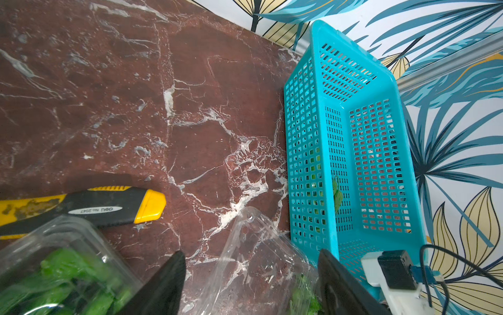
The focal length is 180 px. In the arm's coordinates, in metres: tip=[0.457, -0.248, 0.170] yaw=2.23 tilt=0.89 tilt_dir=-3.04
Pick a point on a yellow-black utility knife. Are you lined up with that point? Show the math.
Yellow-black utility knife: at (110, 206)
Spot straight below the gripper: (185, 228)
Offset right in the image ≈ -0.075 m
Offset up in the image ≈ 0.025 m
Image right, in the arm's axes = (cos(yaw), sin(yaw)) = (cos(2.23), sin(2.23)) = (-0.612, 0.790)
Image up, in the arm's axes = (-sin(yaw), cos(yaw)) = (-0.790, -0.612)
Move = offset right * image right + offset up * image up = -0.075 * (-0.612, 0.790) + 0.025 * (-0.790, -0.612) = (0.026, -0.075) m
Target = tip + move = (0.457, -0.248) + (0.026, -0.075) = (0.483, -0.323) m
Distance to move = sqrt(0.026^2 + (-0.075)^2) = 0.079 m
Lined up (within 0.02 m)? 0.079 >= 0.02, so no
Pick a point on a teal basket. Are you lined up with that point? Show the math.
Teal basket: at (348, 141)
Spot straight below the gripper: (185, 228)
Offset right in the image ≈ 0.357 m
Offset up in the image ≈ 0.162 m
Image right, in the arm's axes = (cos(yaw), sin(yaw)) = (cos(2.23), sin(2.23)) = (-0.612, 0.790)
Image up, in the arm's axes = (-sin(yaw), cos(yaw)) = (-0.790, -0.612)
Move = offset right * image right + offset up * image up = 0.357 * (-0.612, 0.790) + 0.162 * (-0.790, -0.612) = (-0.346, 0.183) m
Target = tip + move = (0.457, -0.248) + (-0.346, 0.183) = (0.111, -0.065) m
Distance to move = sqrt((-0.346)^2 + 0.183^2) = 0.391 m
Lined up (within 0.02 m)? 0.391 >= 0.02, so no
